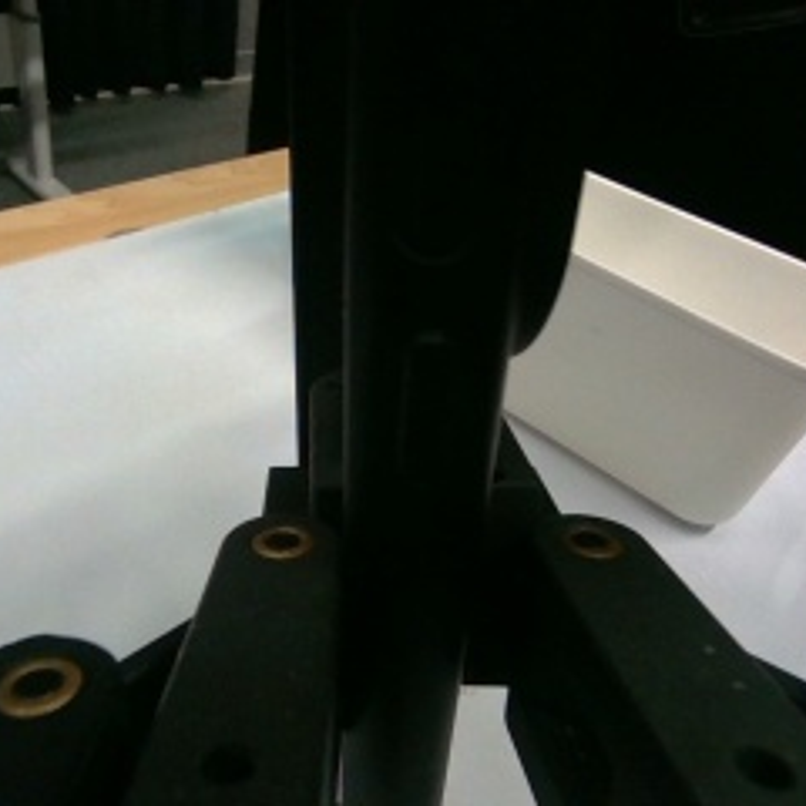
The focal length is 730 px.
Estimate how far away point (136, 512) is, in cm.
28.1
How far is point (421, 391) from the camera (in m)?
0.06
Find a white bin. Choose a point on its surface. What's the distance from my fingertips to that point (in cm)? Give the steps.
Where the fingertips would meet: at (387, 452), depth ≈ 11.4 cm
White bin: at (700, 350), depth ≈ 27.9 cm
Ahead = object depth − fingertip depth = 27.9 − 11.4 = 16.5 cm
Right of the fingertips ≈ 13.4 cm
Down from the fingertips ≈ -2.8 cm
Distance = √(ahead² + right² + down²) = √(16.5² + 13.4² + (-2.8)²) = 21.4 cm
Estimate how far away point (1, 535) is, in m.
0.26
